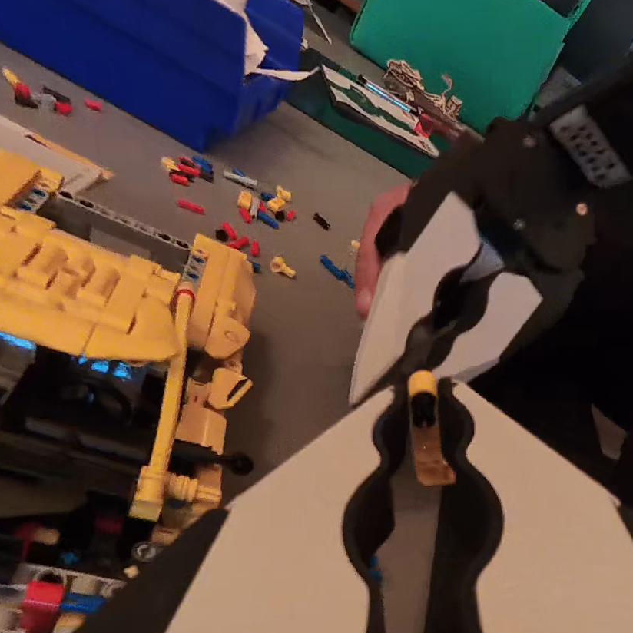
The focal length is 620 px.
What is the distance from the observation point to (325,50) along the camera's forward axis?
4.058 feet

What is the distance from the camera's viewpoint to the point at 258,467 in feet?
0.884

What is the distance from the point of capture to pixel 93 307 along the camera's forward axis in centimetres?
20.2

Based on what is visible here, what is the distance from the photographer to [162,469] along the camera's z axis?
0.597 feet

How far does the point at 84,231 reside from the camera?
0.307 meters

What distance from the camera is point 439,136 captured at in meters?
1.143

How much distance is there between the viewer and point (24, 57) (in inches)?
21.29
